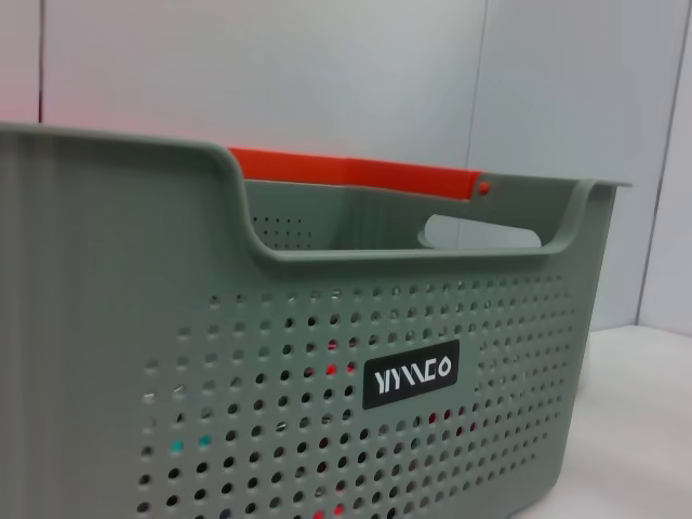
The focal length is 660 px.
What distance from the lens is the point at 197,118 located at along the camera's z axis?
0.49 meters

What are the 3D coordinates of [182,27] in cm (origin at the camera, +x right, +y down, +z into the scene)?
(-11.1, -16.8, 47.1)

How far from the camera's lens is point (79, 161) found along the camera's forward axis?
0.19m

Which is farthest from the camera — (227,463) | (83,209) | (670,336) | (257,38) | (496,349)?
(670,336)

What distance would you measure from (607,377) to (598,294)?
20.7 centimetres

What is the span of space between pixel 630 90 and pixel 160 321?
0.75 metres

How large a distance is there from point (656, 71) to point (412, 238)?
19.30 inches

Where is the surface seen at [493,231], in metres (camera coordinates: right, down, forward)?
(0.166, -0.035, 0.712)

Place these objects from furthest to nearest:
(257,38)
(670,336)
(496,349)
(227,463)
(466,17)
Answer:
(670,336)
(466,17)
(257,38)
(496,349)
(227,463)

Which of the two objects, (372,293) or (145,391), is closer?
(145,391)

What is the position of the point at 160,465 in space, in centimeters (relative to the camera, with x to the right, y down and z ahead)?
(-6.1, 6.9, 22.6)

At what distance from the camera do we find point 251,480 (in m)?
0.25

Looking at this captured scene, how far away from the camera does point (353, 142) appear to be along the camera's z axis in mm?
578

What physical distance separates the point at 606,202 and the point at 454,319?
0.13m

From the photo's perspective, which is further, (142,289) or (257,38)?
(257,38)

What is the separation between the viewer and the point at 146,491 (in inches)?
8.87

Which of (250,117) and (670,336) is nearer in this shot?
(250,117)

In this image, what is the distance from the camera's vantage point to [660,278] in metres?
0.89

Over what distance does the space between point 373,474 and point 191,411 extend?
0.310 feet

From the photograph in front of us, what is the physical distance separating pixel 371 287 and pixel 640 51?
0.69m

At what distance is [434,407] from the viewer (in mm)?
301

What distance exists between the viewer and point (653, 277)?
2.953ft

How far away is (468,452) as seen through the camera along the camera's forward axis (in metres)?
0.33
